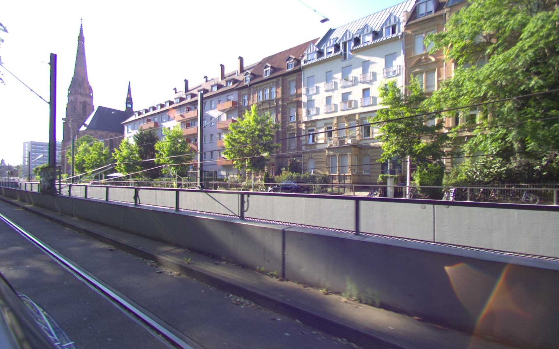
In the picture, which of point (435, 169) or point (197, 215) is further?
point (435, 169)

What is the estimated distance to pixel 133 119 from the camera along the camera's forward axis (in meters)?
70.5

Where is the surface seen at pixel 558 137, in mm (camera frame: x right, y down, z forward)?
(15651, -1934, 16042)

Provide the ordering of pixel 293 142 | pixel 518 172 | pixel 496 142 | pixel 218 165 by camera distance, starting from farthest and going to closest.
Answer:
1. pixel 218 165
2. pixel 293 142
3. pixel 496 142
4. pixel 518 172

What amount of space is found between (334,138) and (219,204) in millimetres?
19969

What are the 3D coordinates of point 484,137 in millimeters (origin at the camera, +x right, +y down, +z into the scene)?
(15880, -2667, 22096)

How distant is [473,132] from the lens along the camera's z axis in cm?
2463

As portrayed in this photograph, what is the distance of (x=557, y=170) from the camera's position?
56.1ft

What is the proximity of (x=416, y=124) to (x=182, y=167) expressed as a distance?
3015cm

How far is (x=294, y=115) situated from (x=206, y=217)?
23.0m

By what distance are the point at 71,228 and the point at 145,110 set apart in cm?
6618

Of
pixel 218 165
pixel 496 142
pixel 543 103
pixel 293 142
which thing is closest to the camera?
pixel 543 103

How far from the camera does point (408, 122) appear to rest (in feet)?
57.6

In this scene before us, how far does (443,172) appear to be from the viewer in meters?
21.3

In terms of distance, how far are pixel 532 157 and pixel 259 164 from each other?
2034 centimetres

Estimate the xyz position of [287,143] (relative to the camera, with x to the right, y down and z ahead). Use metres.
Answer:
(1.69, -3.82, 38.37)

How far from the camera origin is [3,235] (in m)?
7.66

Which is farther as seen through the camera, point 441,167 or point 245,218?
point 441,167

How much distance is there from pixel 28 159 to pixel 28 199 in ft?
192

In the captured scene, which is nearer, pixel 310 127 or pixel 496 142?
pixel 496 142

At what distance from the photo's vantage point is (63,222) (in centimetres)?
921

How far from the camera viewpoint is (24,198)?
16.9 m

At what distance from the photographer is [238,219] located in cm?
1649
